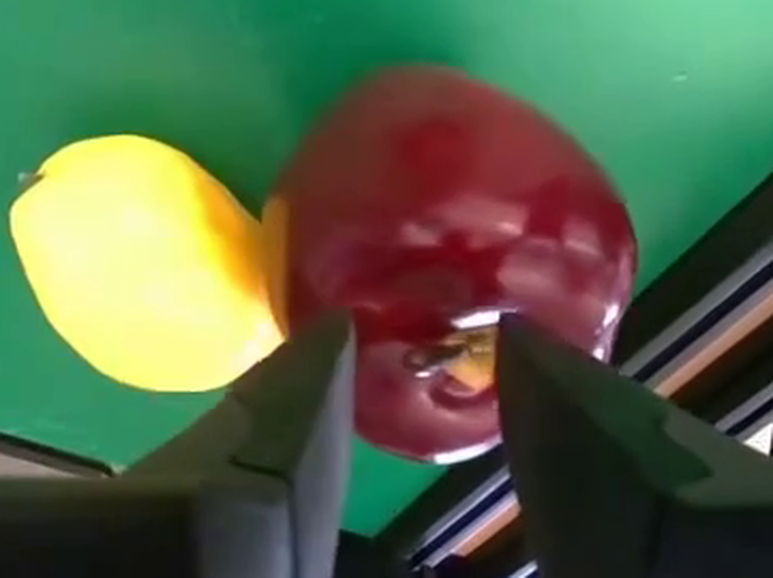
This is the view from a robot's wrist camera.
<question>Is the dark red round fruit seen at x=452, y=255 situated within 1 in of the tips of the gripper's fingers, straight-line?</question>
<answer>yes</answer>
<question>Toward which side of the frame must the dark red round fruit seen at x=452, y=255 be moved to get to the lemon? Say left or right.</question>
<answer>left</answer>
